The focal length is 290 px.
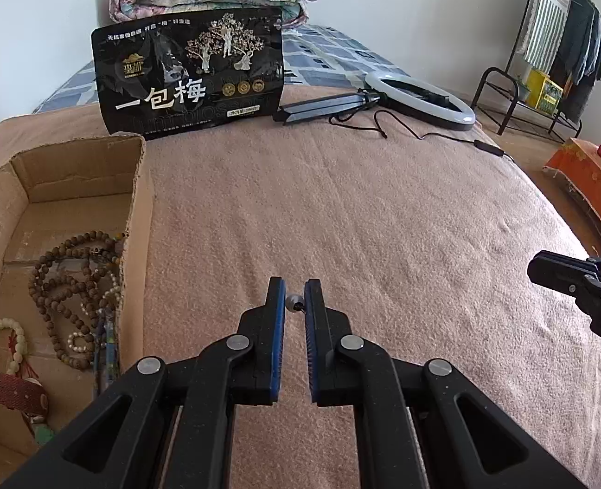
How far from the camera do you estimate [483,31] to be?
1272 mm

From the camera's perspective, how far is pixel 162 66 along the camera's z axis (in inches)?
9.78

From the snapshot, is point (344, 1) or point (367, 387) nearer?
point (367, 387)

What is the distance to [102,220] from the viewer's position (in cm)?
20.6

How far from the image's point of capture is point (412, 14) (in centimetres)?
119.4

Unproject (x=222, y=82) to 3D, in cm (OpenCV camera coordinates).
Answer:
(-9.4, -19.4, 29.8)

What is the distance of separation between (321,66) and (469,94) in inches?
70.35

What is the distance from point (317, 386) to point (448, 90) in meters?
2.233

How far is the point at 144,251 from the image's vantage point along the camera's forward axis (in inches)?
7.32

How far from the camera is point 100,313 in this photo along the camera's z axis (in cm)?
15.5

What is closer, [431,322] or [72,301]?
[72,301]

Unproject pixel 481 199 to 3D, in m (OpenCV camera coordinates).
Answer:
(0.236, -0.052, 0.316)

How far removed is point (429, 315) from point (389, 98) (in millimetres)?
401

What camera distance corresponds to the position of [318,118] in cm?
37.7

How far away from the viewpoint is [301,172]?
29.4cm

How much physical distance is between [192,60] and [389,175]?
0.883ft

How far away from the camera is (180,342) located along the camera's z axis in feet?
0.543

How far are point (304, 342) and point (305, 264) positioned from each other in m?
0.063

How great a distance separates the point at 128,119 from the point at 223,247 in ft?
0.668

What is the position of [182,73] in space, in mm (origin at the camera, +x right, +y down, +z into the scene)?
(-138, -194, 267)

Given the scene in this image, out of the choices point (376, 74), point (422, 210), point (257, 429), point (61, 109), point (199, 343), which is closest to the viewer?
point (257, 429)

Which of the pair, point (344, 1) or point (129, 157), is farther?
point (344, 1)

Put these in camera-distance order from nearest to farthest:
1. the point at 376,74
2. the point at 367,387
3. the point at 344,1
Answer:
1. the point at 367,387
2. the point at 376,74
3. the point at 344,1
